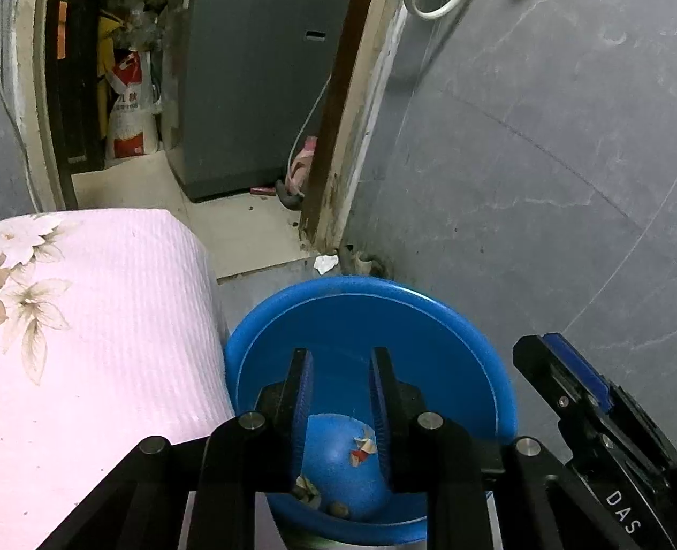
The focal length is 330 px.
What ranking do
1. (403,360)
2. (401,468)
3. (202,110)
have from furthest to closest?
(202,110), (403,360), (401,468)

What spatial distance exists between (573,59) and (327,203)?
2.341ft

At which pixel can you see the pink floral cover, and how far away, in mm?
[67, 342], 125 mm

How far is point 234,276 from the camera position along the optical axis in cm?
87.5

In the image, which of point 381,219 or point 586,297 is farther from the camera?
point 381,219

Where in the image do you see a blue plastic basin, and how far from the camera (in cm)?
[442, 321], 34.5 cm

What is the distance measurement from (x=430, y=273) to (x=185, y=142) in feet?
2.68

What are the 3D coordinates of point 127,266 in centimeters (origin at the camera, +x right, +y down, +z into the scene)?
(-13.3, -0.6, 17.7)

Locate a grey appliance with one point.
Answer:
[256, 73]

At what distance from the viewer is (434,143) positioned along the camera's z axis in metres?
0.70

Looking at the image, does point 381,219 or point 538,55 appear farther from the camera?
point 381,219

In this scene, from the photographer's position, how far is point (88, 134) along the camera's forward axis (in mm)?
983

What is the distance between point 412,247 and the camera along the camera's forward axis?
33.51 inches

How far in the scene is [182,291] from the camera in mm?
190

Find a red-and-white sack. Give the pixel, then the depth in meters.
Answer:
(128, 111), 1.065 meters

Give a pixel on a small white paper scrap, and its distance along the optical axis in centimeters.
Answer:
[325,263], 95.3 centimeters

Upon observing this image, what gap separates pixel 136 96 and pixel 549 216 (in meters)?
1.50

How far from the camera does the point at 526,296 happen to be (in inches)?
23.31

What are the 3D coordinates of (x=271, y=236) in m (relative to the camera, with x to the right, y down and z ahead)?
(-0.211, -0.121, 1.018)

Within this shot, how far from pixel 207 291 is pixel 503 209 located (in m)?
0.58

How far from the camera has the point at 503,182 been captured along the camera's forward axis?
58.0 cm

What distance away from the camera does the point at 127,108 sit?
1.05 metres

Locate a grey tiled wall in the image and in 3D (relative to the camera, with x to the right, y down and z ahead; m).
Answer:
(576, 154), at (0.411, -0.207, 0.431)
